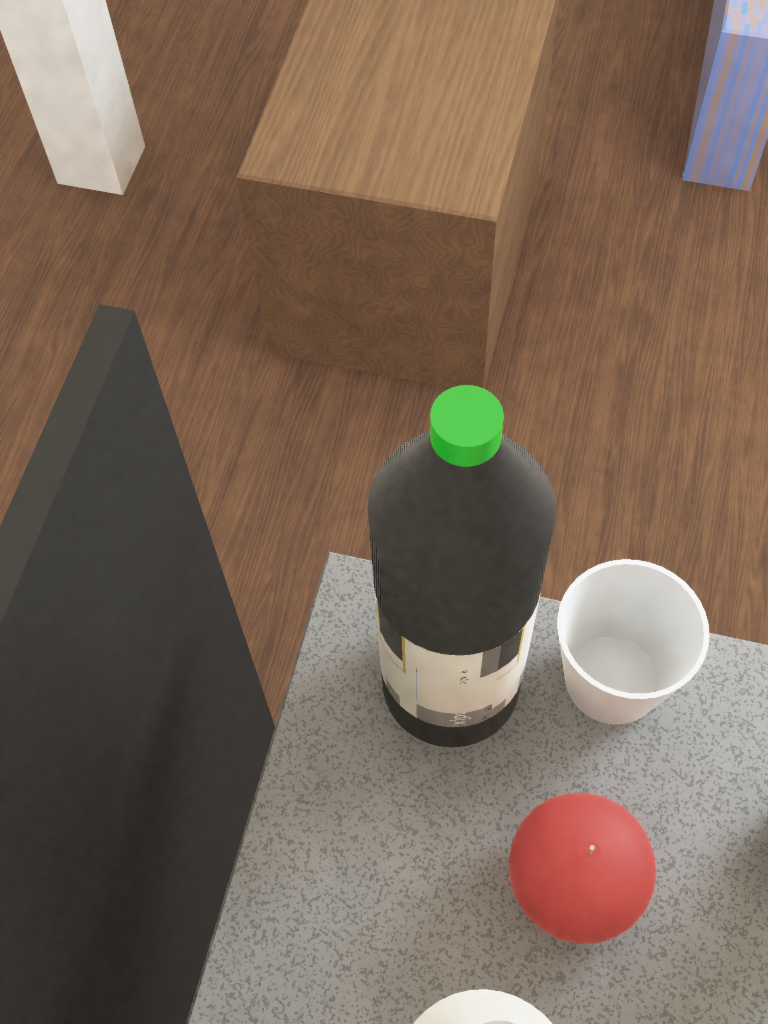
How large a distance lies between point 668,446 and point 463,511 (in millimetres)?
1341

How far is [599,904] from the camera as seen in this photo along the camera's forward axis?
0.639 meters

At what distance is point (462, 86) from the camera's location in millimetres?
1618

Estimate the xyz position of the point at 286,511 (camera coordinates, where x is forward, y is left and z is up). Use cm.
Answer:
(176.8, 14.2, 0.1)

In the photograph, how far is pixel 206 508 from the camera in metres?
1.774

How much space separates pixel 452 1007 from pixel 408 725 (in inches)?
10.19

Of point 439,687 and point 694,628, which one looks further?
point 694,628

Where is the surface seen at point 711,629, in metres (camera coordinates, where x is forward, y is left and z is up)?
(1.663, -0.449, -0.161)

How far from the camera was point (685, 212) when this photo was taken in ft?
6.608

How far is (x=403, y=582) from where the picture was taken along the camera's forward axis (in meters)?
0.560

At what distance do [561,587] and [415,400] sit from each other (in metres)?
0.375

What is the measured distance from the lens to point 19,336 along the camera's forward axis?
193.1 cm

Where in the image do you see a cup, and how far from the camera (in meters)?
(629, 639), 0.776 meters

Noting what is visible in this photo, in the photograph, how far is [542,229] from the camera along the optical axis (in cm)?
200.5

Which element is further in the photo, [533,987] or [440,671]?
[533,987]

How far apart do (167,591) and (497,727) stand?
9.14 inches

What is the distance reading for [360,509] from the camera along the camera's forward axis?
1.766 m

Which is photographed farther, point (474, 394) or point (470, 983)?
point (470, 983)
